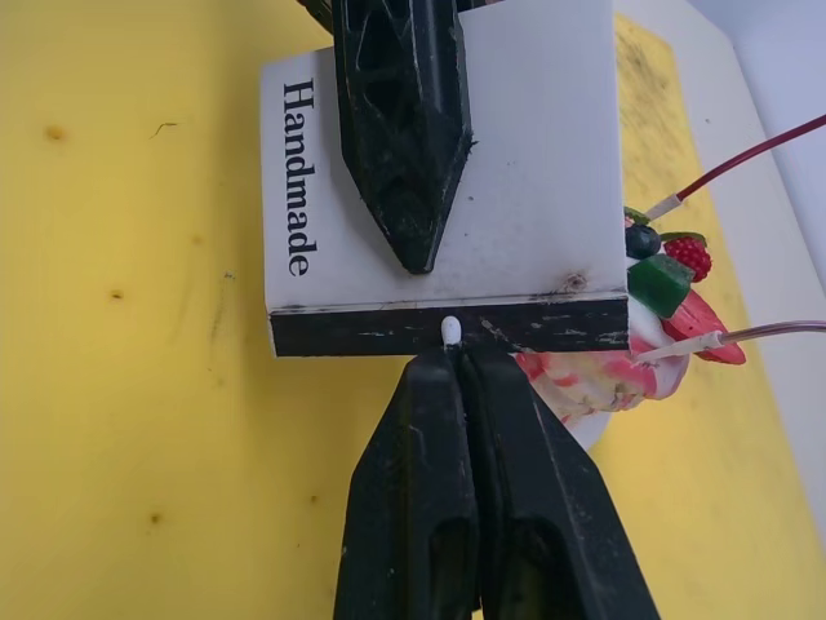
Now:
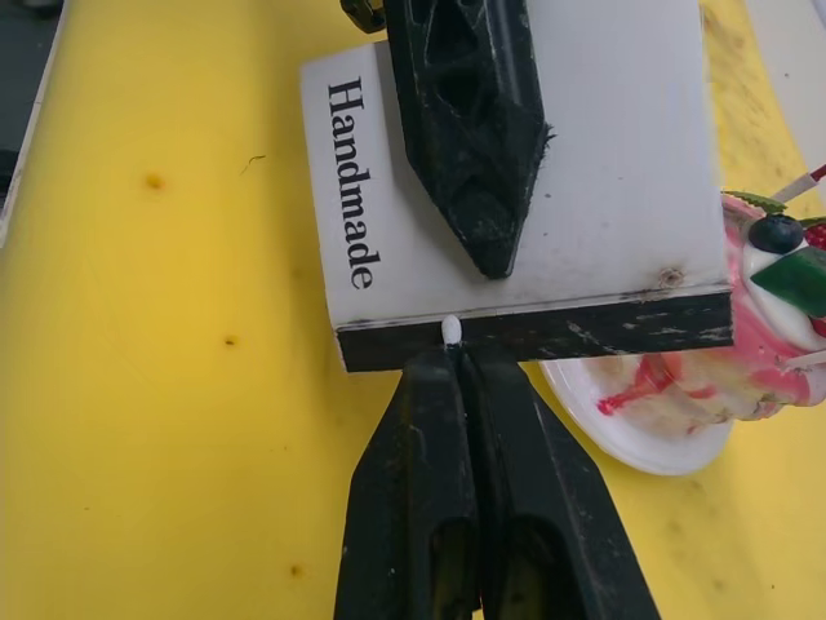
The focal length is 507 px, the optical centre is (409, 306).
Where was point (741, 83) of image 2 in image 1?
[660, 119]
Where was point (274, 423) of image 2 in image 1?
[153, 376]
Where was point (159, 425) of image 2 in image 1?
[31, 367]
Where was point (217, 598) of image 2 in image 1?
[72, 537]
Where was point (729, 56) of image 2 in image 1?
[652, 94]
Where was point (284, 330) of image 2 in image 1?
[175, 290]
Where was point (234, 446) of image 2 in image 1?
[108, 394]
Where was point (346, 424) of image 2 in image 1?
[228, 384]
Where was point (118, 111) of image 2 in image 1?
[24, 62]
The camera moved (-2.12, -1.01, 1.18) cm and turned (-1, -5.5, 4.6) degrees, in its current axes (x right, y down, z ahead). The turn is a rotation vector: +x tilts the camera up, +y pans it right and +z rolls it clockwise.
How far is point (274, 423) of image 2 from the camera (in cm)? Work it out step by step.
Match in image 1: (153, 376)
Lens distortion: small
With the camera's turn undone = (153, 376) rotated by (1, 5.5, -4.6) degrees = (218, 382)
Shift in x = 218 − 274 = -56 px
Pixels from centre = 218 − 409 = -191 px
Depth = (focal length × move right − pixels from centre × move ahead) / shift = (507 × (-2.12) − (-191) × 1.18) / (-56) = (-1074.84 − (-225.38)) / (-56) = -849.46 / (-56) = 15.2 cm
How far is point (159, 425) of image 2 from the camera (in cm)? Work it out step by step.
Match in image 1: (31, 367)
Lens distortion: small
With the camera's turn undone = (31, 367) rotated by (1, 5.5, -4.6) degrees = (108, 381)
Shift in x = 108 − 159 = -51 px
Pixels from centre = 108 − 409 = -301 px
Depth = (focal length × move right − pixels from centre × move ahead) / shift = (507 × (-2.12) − (-301) × 1.18) / (-51) = (-1074.84 − (-355.18)) / (-51) = -719.66 / (-51) = 14.1 cm
